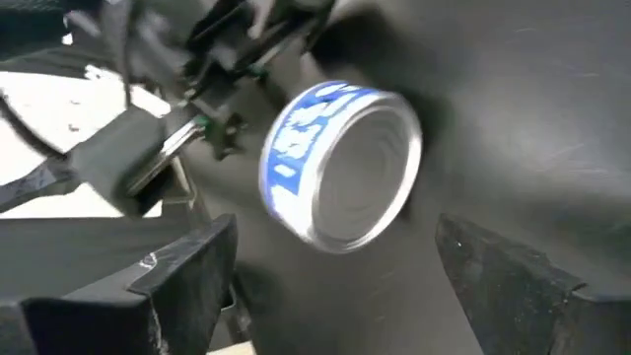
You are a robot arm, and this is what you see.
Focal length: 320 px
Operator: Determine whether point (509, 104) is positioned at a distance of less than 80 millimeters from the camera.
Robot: No.
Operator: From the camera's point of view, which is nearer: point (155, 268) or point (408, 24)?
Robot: Point (155, 268).
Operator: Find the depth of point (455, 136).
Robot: About 170 millimeters.
